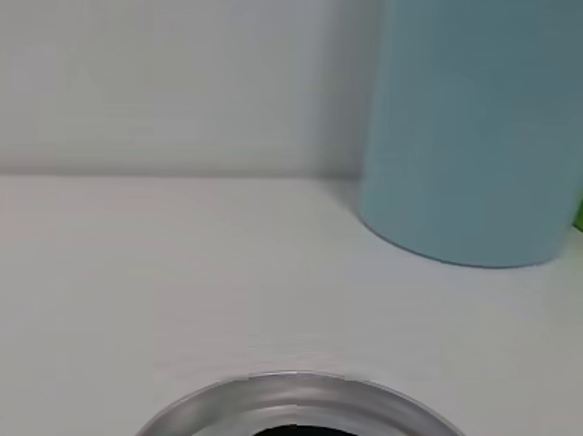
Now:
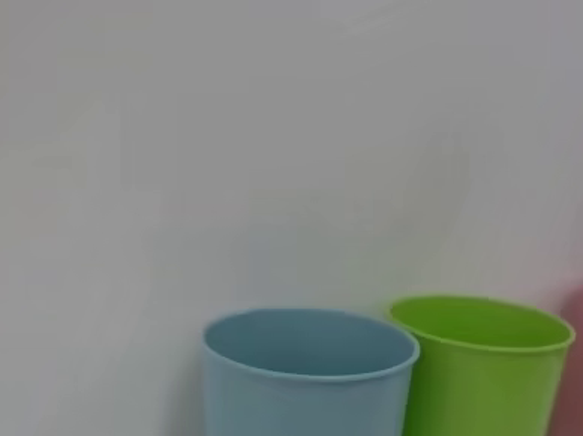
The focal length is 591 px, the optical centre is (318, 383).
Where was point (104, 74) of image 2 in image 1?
out of view
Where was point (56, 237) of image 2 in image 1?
out of view
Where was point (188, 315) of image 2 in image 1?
out of view
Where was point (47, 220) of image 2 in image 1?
out of view
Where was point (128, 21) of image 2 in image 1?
out of view
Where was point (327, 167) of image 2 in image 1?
out of view
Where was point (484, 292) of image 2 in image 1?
out of view
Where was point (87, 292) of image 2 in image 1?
out of view
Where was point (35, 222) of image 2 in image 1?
out of view
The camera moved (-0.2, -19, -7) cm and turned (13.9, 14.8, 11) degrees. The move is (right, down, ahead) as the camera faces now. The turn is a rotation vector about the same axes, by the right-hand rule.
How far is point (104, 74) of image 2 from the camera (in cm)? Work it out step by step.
In image 1: out of view, so can't triangulate
Estimated depth ≈ 39.2 cm
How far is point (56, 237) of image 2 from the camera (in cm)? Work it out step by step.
In image 1: out of view, so can't triangulate
Estimated depth ≈ 41.3 cm
